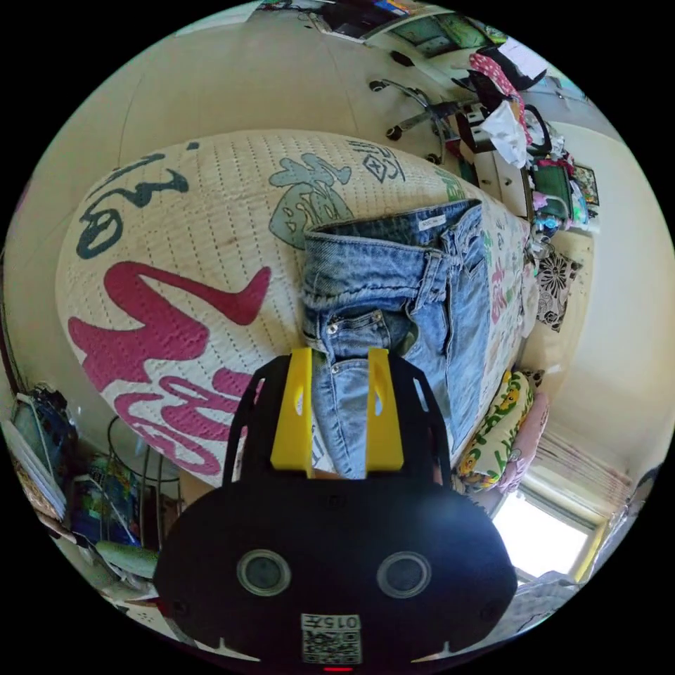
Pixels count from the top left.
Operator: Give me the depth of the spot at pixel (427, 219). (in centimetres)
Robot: 18 cm
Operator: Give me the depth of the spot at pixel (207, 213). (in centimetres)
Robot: 8 cm
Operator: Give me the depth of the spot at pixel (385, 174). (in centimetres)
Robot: 15 cm
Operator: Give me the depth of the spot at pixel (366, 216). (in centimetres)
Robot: 15 cm
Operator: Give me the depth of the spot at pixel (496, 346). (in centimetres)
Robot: 61 cm
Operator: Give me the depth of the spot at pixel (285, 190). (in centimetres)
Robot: 11 cm
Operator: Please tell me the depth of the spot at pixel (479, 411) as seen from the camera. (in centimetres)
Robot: 80 cm
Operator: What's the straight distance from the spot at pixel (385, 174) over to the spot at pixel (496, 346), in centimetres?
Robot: 74 cm
